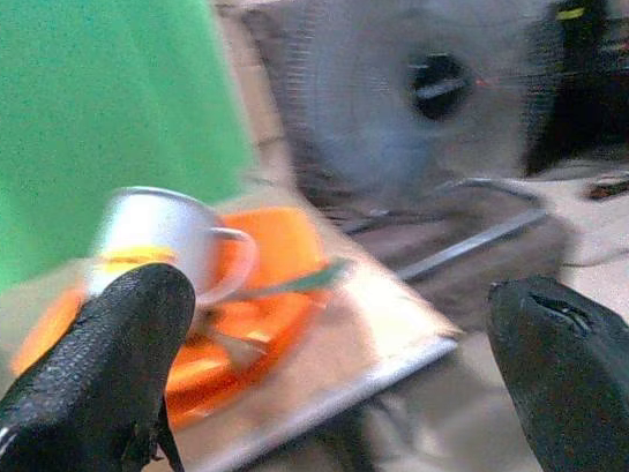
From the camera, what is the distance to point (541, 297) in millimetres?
84

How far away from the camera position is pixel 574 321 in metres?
0.076

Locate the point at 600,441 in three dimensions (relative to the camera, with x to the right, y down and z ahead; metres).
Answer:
(0.041, 0.030, 0.068)

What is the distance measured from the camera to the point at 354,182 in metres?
0.784

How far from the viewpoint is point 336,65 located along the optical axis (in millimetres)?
672

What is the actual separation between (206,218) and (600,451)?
0.256 meters

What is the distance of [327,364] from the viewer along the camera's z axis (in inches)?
11.48

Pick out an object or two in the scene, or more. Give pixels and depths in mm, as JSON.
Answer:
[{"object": "white mug", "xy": [165, 253], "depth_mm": 268}]

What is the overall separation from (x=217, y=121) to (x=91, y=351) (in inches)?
18.35

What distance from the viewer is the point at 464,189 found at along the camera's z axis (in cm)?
90.6

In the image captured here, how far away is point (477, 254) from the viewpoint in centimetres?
79.2

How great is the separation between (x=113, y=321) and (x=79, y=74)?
452 mm

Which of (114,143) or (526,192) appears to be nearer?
(114,143)

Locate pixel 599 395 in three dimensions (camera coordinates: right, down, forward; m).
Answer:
(0.041, 0.023, 0.068)

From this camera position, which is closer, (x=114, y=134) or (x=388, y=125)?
(x=114, y=134)

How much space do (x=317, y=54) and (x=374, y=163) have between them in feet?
0.619

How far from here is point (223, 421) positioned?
0.876 feet
